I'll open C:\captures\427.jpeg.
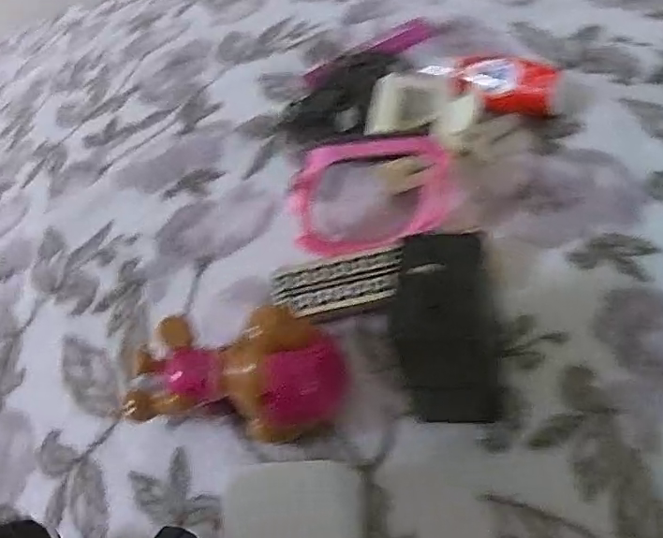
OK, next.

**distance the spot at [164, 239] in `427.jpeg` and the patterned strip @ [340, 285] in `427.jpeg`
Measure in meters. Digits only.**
0.116

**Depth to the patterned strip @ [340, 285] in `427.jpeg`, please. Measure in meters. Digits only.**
0.210

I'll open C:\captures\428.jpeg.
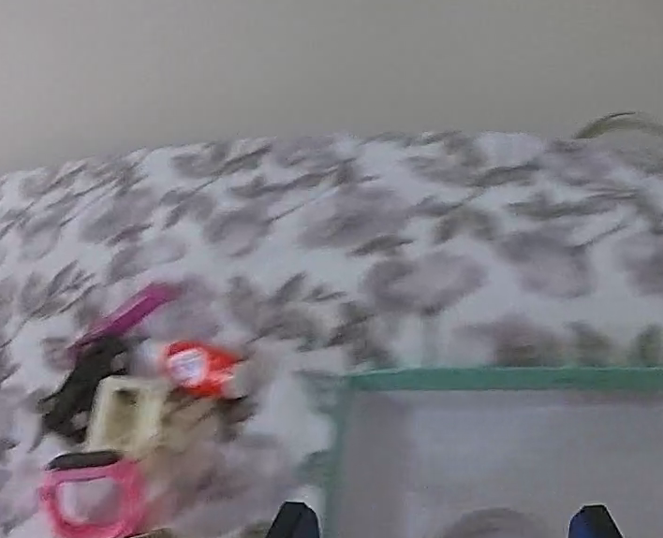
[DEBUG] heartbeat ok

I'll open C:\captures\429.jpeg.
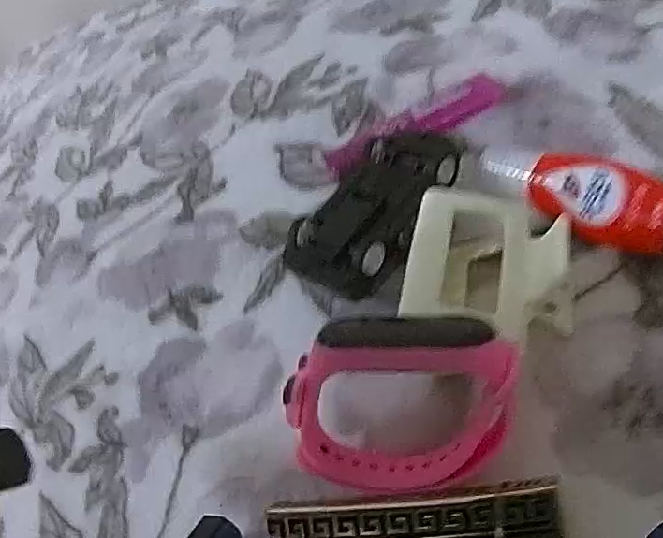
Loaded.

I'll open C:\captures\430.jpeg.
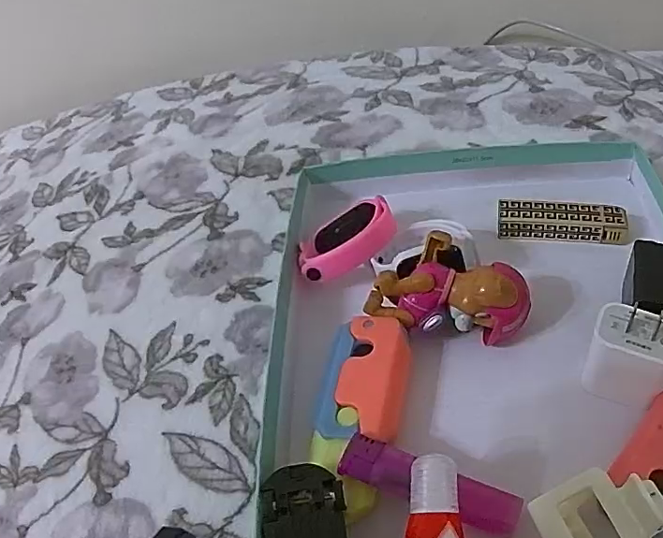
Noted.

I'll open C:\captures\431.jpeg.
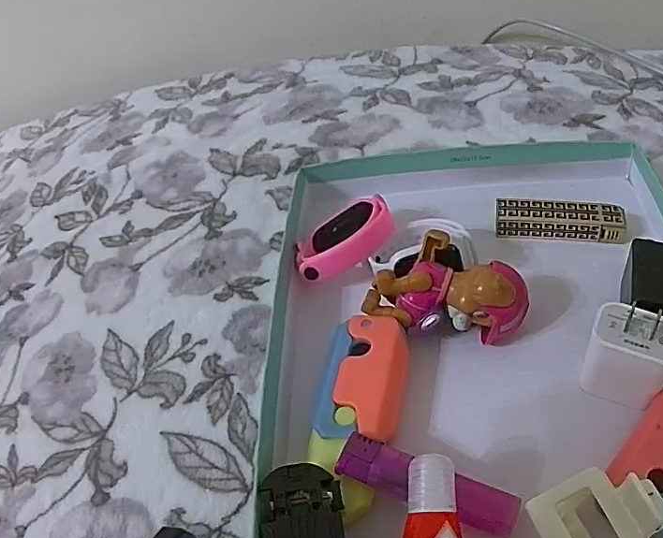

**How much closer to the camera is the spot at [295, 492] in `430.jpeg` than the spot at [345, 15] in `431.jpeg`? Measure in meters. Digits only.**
0.342

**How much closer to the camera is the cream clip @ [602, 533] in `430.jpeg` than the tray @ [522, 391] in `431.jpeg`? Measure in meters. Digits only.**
0.081

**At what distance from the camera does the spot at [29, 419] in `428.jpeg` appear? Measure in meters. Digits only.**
0.342

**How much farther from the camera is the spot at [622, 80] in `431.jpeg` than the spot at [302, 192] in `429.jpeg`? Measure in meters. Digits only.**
0.213

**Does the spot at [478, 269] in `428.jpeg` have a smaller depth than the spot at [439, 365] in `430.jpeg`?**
no

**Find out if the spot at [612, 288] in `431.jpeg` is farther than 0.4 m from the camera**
no

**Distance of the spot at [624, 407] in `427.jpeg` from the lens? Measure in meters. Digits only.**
0.164

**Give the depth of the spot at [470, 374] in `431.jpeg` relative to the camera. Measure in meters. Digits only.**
0.280

